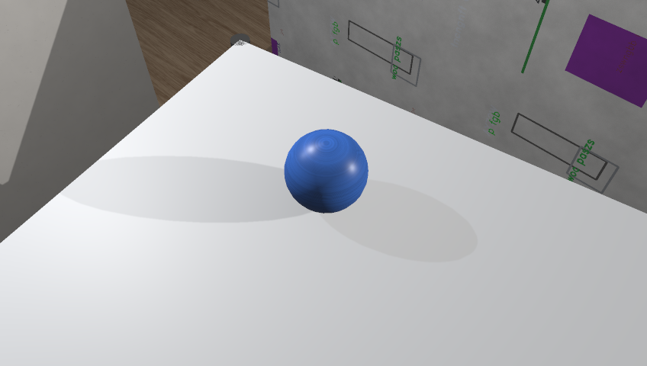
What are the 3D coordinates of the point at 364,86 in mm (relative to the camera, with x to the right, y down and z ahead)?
(74, -175, 1015)

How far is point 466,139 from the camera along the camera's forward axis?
11.97 inches

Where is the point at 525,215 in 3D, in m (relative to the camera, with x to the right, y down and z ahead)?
(0.099, 0.016, 0.273)

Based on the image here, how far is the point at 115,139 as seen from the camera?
1.304m

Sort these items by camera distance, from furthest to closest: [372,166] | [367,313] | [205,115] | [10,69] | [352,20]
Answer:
[10,69]
[352,20]
[205,115]
[372,166]
[367,313]

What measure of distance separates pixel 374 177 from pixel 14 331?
0.178 metres

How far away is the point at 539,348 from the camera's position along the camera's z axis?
0.231 metres

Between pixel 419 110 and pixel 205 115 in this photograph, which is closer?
pixel 205 115

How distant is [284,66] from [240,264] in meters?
0.139

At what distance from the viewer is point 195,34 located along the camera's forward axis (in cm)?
245.9

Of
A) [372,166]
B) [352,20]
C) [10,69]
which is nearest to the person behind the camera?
[372,166]

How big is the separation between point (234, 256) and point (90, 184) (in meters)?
0.089

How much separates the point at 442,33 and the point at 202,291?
66.3cm

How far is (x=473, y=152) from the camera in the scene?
11.76 inches

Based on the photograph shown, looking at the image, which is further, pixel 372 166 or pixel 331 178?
pixel 372 166

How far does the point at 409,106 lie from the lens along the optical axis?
959mm

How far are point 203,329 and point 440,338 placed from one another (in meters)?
0.100

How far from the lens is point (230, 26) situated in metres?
2.496

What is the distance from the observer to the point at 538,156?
82.2cm

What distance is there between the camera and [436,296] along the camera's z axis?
24.6 centimetres

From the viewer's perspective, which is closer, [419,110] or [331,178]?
[331,178]

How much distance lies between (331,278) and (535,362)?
0.092 metres

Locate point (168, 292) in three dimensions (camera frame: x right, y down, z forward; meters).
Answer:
(-0.069, 0.049, 0.248)
